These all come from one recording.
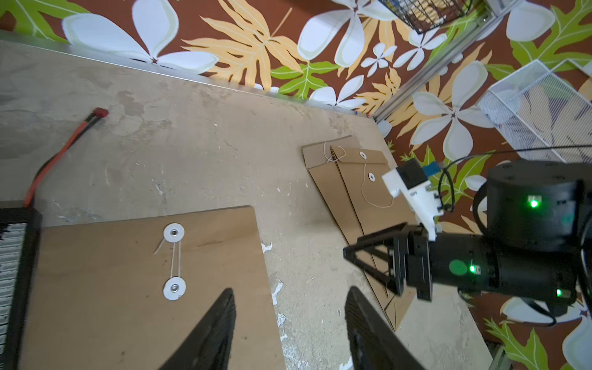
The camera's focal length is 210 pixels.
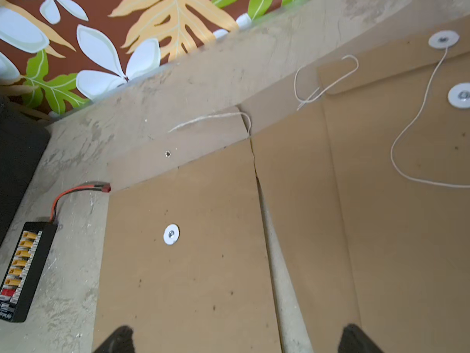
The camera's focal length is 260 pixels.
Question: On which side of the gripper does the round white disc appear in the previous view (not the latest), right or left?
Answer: Left

